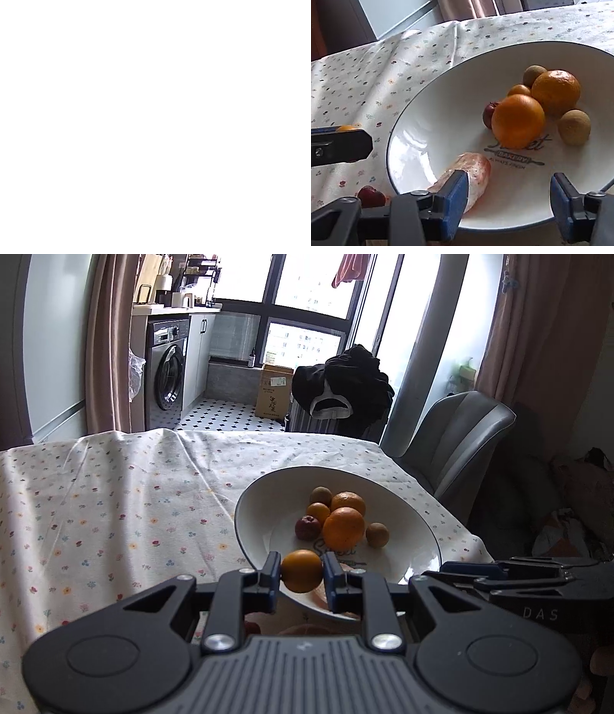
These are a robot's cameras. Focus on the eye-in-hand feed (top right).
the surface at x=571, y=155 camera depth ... 24 cm
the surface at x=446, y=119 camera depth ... 32 cm
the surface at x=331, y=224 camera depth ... 9 cm
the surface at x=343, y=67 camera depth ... 57 cm
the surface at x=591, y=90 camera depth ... 27 cm
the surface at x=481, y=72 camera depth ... 33 cm
